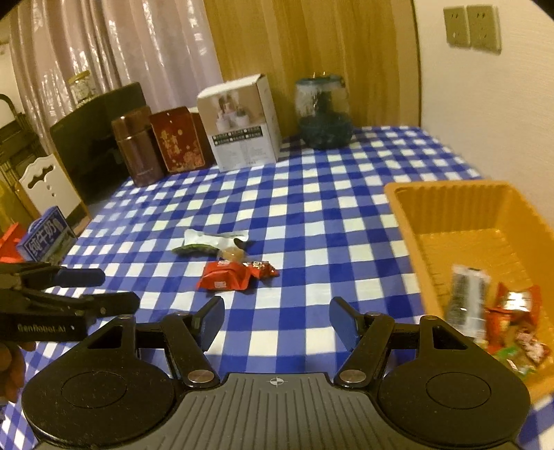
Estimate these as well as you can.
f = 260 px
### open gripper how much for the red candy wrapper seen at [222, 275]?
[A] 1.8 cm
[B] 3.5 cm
[B] 3.5 cm

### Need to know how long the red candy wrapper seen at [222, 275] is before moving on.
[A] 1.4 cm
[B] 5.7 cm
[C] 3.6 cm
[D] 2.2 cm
[B] 5.7 cm

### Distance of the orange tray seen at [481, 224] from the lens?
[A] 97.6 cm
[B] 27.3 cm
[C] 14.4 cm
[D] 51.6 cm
[B] 27.3 cm

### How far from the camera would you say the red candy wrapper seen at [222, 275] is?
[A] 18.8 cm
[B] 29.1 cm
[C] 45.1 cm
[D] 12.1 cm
[B] 29.1 cm

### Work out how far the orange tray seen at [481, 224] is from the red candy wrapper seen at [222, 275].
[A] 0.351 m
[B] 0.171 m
[A] 0.351 m

